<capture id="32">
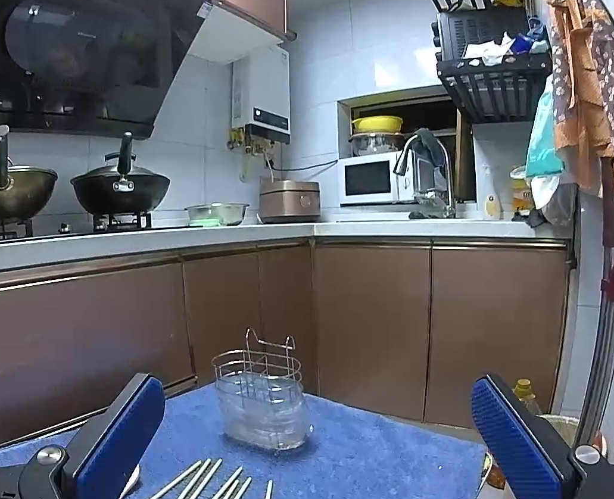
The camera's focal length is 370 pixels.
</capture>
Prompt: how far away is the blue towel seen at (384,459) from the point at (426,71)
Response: 1.721 m.

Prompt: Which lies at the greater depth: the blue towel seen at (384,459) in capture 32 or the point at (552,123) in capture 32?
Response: The point at (552,123) in capture 32.

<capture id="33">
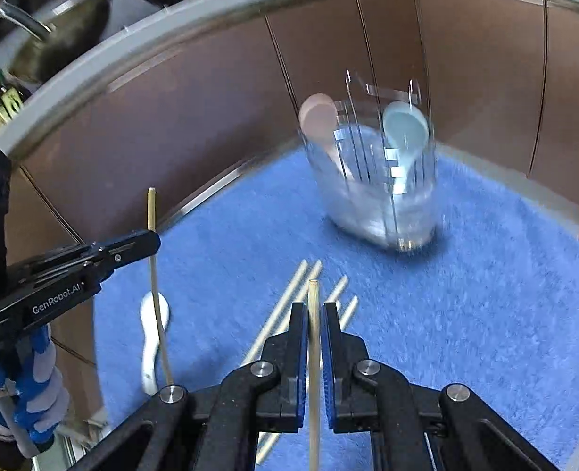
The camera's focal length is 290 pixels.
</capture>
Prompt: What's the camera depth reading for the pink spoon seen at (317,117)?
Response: 0.286 m.

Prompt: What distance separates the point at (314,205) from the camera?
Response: 0.415 m.

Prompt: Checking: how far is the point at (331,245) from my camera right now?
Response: 0.356 m.

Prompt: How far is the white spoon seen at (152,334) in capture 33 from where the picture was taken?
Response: 0.323 m.

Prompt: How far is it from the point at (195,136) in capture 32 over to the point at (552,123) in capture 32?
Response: 1.420 m.

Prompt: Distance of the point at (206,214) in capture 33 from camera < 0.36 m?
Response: Nope.

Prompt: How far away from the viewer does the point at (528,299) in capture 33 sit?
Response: 0.219 m.

